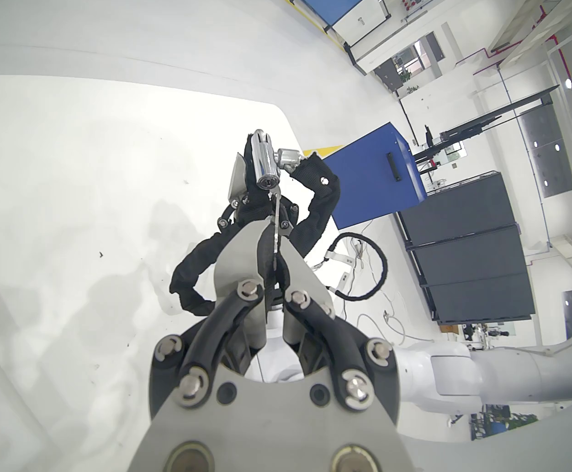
> Distance between the keyhole at (268,181) and the lock at (263,154) please
Answer in m.
They're about 0.02m apart.
> Of the keyhole at (268,181) and the point at (389,69), which has the smaller depth?
The keyhole at (268,181), by the look of it.
> Tell me how far into the scene the lock at (263,154) sits, measured from the camera. Answer in m.
I'd say 0.17m.
